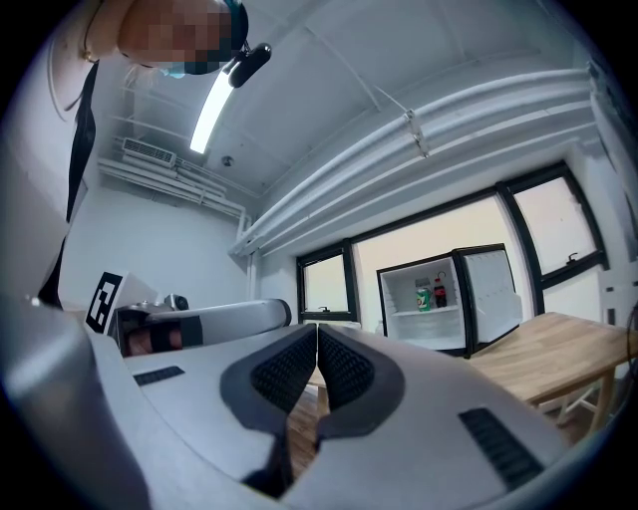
Checking: how far is the fridge @ x=423, y=309 from my camera right now?
=> approx. 0.64 meters
farther from camera: the surface at x=258, y=210 than the surface at x=310, y=202? Answer yes or no.
=> yes
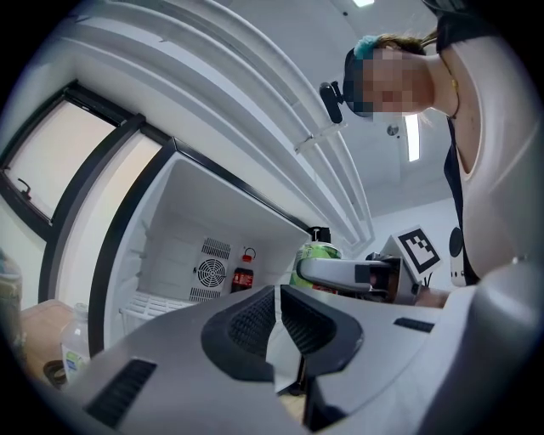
Checking: how far is the surface at x=189, y=186 from my camera right now?
=> approx. 0.20 meters
farther from camera: the surface at x=182, y=298 than the can @ x=318, y=252? Answer yes or no.
=> yes
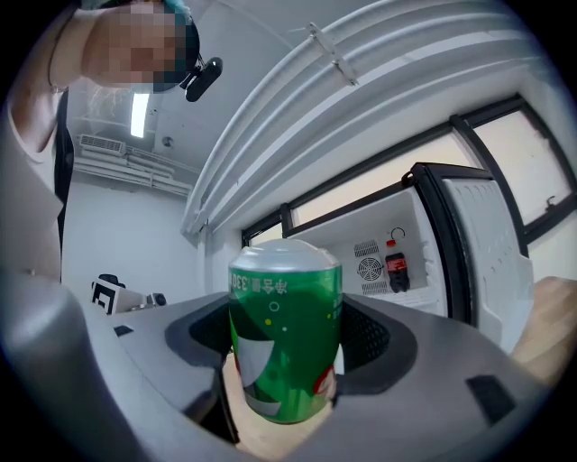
Checking: how far is the surface at x=206, y=280 from my camera right now?
=> approx. 1.92 meters
farther from camera: the surface at x=306, y=156 than the green drink can @ x=285, y=347? Answer yes or no.
=> yes
